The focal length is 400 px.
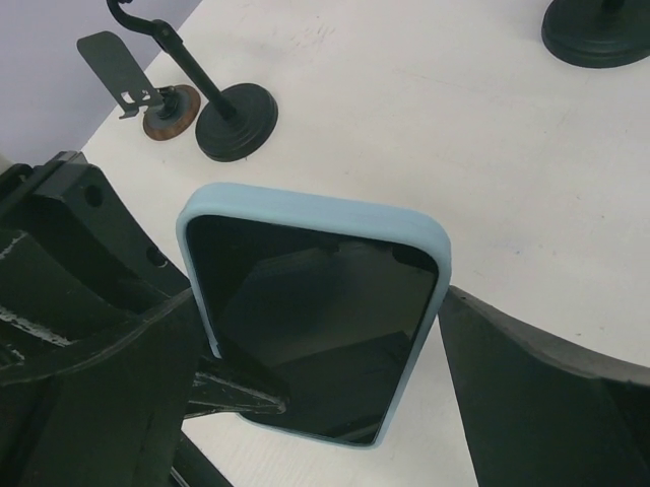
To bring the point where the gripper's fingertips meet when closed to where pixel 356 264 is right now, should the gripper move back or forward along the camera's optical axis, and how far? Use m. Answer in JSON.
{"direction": "back", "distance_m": 0.034}

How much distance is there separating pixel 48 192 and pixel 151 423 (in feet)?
0.28

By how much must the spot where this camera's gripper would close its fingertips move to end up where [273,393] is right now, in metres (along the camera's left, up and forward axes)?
(0.021, -0.043, 0.016)

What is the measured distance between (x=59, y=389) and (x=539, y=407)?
9.1 centimetres

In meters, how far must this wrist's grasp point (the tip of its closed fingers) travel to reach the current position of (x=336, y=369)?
0.03

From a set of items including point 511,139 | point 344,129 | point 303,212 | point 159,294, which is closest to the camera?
point 303,212

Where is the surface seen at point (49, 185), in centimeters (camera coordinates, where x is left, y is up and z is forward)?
(9.5, 2.2, 13.4)

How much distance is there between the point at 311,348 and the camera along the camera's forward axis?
0.489 feet

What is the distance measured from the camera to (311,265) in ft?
0.39

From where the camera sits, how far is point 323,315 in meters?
0.14

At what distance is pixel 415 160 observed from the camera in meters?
0.40

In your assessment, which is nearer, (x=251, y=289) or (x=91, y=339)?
(x=91, y=339)

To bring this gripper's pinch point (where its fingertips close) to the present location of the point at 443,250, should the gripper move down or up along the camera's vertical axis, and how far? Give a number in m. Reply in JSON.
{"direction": "up", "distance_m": 0.017}

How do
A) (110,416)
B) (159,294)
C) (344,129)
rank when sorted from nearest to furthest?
1. (110,416)
2. (159,294)
3. (344,129)

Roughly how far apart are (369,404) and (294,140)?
1.188ft

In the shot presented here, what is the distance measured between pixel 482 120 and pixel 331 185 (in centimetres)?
16.6

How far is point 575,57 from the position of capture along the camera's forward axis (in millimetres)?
378

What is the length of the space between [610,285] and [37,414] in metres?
0.36

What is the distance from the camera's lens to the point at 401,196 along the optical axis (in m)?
0.39

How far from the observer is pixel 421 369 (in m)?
0.33

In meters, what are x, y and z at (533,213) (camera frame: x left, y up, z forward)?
(-0.181, 0.031, 0.344)

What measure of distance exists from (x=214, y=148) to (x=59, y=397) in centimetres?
45.1

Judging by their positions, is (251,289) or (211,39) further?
(211,39)

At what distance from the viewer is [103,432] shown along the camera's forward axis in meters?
0.08

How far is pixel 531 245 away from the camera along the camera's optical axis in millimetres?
335

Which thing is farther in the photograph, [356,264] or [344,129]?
[344,129]

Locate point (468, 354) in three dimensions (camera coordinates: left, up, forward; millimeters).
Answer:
(-43, -32, 119)
